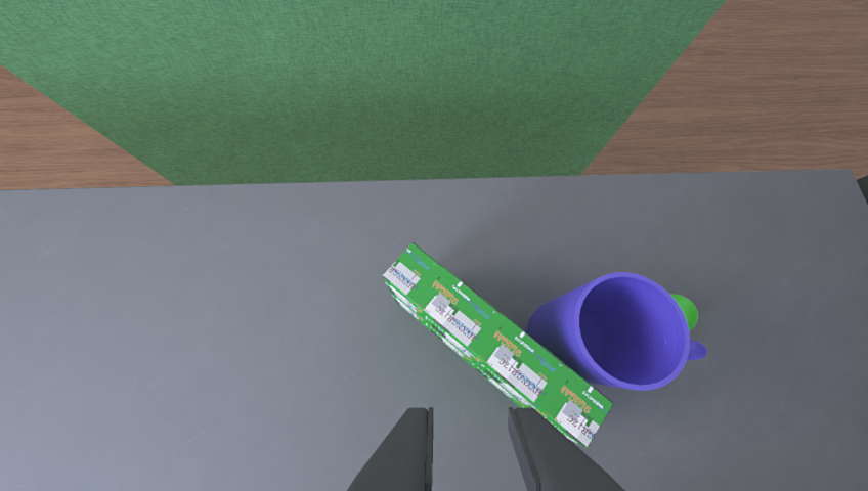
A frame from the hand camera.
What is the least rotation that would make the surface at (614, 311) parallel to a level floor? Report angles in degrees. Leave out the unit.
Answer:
90
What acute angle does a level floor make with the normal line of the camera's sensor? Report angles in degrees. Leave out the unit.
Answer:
72
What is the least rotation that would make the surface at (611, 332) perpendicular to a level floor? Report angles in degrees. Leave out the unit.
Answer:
0
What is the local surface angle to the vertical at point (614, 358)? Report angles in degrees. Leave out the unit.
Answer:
0
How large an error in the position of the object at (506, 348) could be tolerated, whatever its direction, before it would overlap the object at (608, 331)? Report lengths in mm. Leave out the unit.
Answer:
8
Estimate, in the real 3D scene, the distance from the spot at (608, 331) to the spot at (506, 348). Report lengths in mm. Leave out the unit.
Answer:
144
